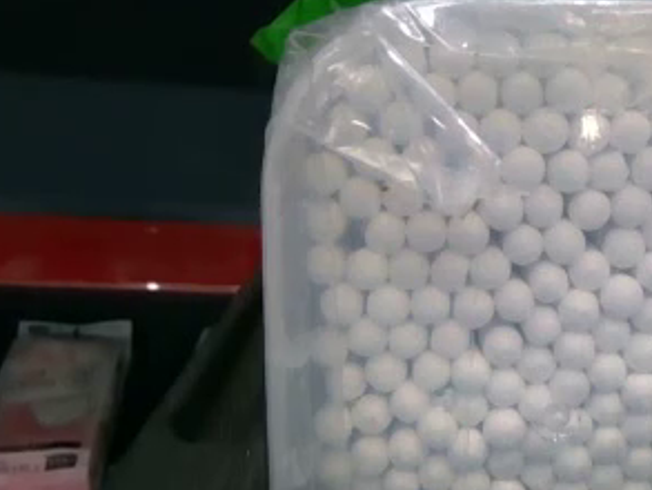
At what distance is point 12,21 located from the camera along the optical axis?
0.671 meters

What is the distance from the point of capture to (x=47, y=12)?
66.4cm

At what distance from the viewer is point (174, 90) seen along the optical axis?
0.528 meters

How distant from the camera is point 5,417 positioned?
2.593 feet

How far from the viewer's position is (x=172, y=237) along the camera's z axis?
42.2 centimetres

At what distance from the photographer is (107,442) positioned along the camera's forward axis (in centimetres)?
78.1

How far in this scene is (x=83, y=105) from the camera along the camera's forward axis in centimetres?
51.0

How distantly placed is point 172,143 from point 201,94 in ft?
0.201

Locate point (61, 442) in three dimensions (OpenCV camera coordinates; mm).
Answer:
(-252, 192, 762)

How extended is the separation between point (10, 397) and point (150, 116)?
443 millimetres

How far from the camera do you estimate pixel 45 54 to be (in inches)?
26.46

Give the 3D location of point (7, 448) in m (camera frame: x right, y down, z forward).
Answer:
(-0.300, 0.197, 0.764)

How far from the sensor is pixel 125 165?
0.458 metres

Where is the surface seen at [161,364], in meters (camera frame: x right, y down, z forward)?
(-0.180, 0.134, 0.861)
